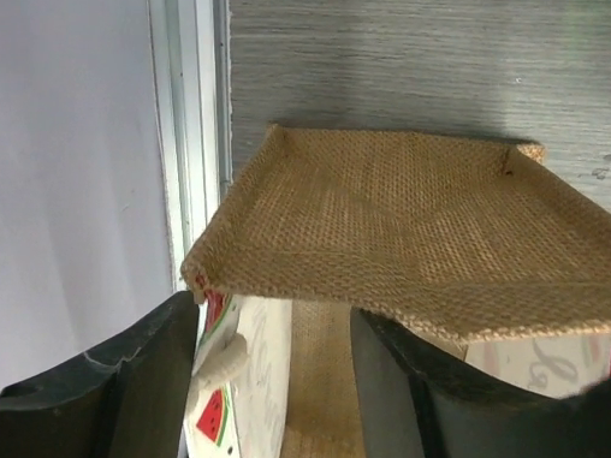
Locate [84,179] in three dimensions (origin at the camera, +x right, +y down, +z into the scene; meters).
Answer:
(-0.109, -0.024, 0.228)

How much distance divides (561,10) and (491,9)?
1.18 inches

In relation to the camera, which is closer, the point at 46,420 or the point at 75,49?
the point at 46,420

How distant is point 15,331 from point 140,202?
0.111 metres

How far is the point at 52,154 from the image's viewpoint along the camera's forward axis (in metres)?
0.204

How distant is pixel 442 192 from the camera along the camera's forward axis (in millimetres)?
211

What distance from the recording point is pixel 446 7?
0.739ft

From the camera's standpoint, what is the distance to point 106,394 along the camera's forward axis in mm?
70

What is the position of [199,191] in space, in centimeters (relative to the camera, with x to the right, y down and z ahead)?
(-6.6, -2.3, 29.1)

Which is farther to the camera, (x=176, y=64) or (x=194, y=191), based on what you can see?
(x=194, y=191)

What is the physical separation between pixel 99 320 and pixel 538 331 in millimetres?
216

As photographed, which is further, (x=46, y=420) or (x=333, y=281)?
(x=333, y=281)

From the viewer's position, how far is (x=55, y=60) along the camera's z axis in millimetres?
201

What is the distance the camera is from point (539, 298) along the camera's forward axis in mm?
133

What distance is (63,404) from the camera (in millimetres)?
58

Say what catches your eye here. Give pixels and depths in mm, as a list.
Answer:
- canvas bag (413,222): 183 mm

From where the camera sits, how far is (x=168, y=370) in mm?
107

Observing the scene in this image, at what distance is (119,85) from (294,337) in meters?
0.180
